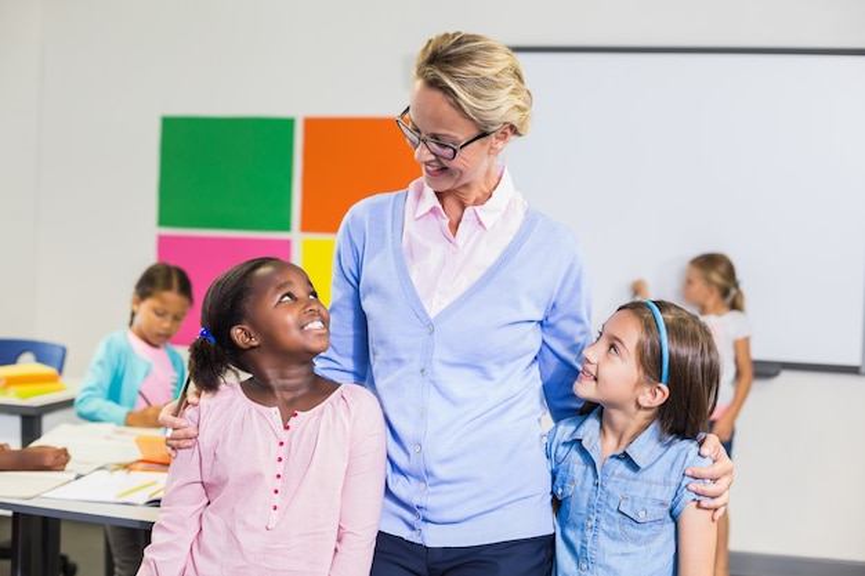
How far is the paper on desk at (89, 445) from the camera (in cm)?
238.5
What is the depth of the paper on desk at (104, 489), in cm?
198.4
